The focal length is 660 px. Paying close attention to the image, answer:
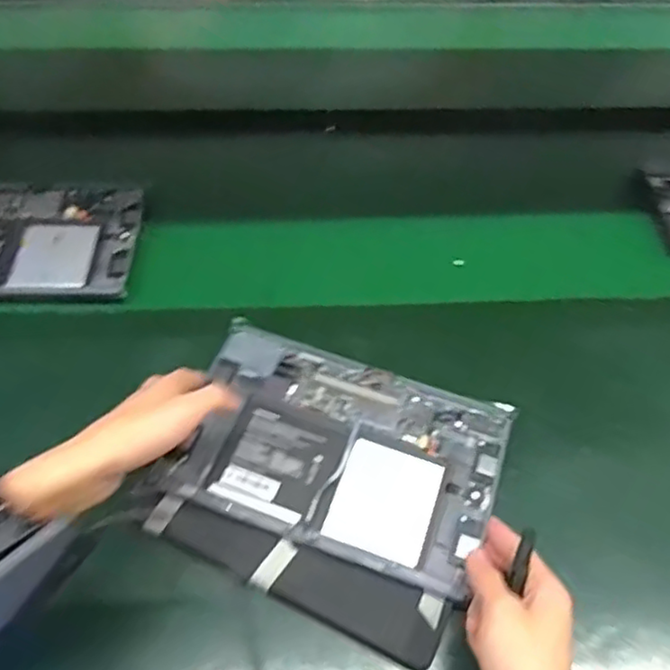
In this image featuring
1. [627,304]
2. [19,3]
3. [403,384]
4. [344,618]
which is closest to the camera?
[344,618]

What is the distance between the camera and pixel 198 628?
46.5 cm

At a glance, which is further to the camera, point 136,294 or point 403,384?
point 136,294

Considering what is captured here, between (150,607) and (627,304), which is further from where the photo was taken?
(627,304)

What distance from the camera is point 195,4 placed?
117.6cm

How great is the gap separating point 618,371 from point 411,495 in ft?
0.795

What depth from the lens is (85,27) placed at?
1.179 m

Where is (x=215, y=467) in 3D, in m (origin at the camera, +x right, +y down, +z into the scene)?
(-0.094, 0.105, 0.517)

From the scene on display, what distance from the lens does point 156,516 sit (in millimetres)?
492

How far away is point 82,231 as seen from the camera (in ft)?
2.238

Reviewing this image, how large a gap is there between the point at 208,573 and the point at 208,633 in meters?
0.041

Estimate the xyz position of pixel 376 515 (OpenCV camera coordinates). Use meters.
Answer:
(0.032, 0.137, 0.498)

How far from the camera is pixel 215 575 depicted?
48.0 cm

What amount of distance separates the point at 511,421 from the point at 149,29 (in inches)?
40.79

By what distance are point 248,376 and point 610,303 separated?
1.181 ft

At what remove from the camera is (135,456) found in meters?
0.420

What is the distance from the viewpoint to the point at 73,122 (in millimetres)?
848

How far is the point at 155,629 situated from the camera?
46.3 cm

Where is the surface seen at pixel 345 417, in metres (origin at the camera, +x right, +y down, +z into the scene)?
(0.009, 0.069, 0.551)

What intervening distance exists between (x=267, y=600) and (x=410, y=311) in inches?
11.94

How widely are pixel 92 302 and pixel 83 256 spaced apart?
57 millimetres

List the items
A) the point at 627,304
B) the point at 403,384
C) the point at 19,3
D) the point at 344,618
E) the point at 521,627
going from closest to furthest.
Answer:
the point at 521,627, the point at 344,618, the point at 403,384, the point at 627,304, the point at 19,3

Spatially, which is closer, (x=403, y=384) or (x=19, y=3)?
(x=403, y=384)
